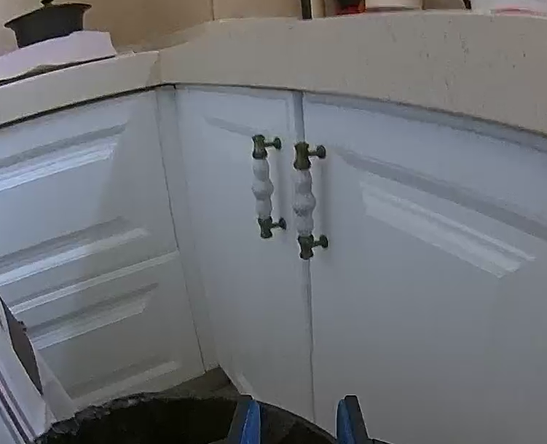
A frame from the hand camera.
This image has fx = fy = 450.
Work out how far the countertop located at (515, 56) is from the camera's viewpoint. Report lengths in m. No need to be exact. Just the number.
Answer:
0.19
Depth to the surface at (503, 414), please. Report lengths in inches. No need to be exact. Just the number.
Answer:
11
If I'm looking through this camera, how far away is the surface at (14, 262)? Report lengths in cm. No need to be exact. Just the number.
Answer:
70
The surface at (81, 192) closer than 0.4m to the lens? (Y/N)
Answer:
N.
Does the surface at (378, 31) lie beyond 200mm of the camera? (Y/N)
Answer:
Y.
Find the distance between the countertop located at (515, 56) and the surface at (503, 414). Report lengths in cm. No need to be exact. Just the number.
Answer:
25
